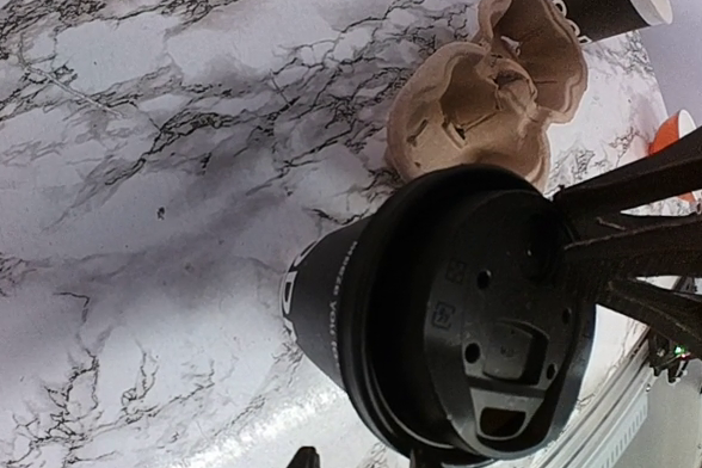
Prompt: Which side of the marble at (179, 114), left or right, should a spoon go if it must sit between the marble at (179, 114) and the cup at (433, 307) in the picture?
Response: right

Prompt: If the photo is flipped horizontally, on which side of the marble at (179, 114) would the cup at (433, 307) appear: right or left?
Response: left

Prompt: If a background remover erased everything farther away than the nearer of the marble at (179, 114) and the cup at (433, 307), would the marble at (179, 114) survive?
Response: no

